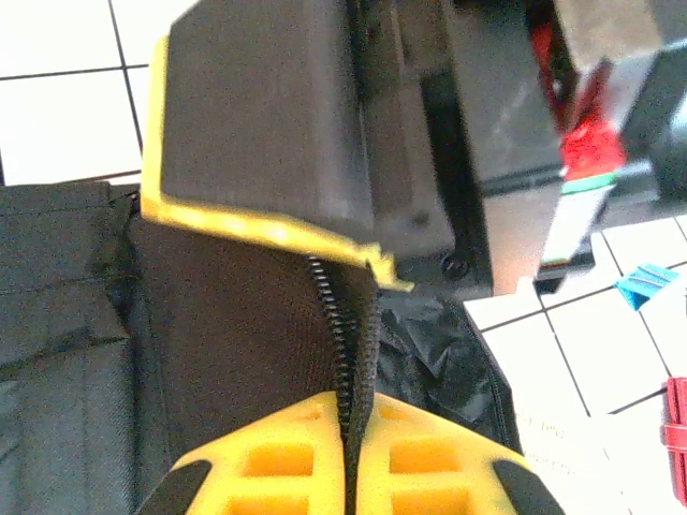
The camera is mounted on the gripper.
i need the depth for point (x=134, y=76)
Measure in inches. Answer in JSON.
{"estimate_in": 14.2}

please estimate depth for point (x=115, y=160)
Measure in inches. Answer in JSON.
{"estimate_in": 13.2}

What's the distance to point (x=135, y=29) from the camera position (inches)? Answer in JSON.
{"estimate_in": 14.8}

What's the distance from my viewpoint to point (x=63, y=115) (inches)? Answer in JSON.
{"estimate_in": 13.3}

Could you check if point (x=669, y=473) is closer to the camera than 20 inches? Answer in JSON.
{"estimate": true}

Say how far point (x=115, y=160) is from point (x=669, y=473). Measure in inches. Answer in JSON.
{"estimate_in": 20.7}

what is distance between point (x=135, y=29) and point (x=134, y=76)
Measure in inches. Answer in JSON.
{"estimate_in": 2.0}

